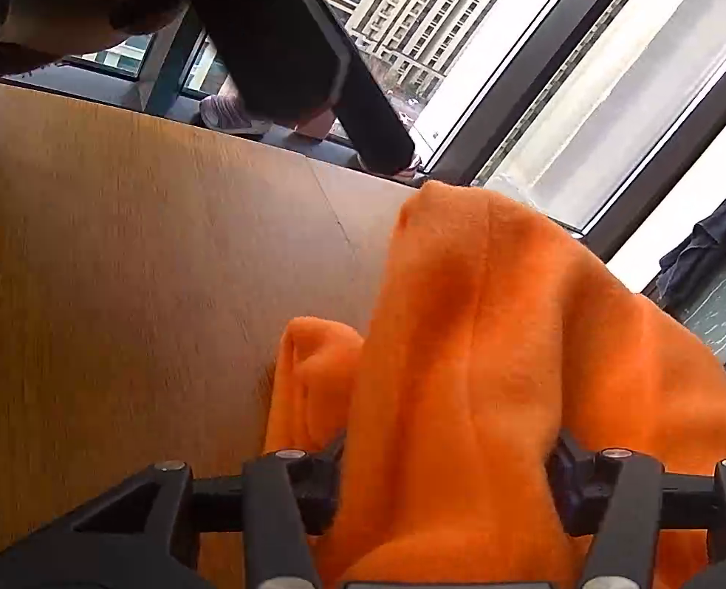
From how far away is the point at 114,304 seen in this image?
196 millimetres

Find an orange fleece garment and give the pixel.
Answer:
(487, 362)

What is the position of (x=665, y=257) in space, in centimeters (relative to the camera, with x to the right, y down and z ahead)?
(89.0, -11.2, 147.0)

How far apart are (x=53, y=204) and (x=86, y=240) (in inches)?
1.02

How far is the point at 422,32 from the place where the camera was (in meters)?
1.059

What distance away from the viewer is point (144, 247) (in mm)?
226

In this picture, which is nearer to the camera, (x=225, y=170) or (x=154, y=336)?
(x=154, y=336)

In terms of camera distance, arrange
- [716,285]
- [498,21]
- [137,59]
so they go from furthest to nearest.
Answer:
[716,285] > [498,21] > [137,59]

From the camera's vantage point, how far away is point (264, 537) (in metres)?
0.071

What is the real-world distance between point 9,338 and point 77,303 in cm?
3.3

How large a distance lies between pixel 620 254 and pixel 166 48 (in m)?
1.449

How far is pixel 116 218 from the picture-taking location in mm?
229

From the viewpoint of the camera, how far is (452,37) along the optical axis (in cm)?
108.9

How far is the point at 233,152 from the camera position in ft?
1.061

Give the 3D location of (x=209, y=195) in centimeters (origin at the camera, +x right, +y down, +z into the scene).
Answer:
(-8.1, -5.1, 28.0)

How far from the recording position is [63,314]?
17.9cm

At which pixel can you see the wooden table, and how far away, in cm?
(72, 280), 19.1 cm

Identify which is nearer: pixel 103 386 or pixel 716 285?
pixel 103 386

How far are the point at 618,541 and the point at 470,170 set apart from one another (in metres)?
1.236
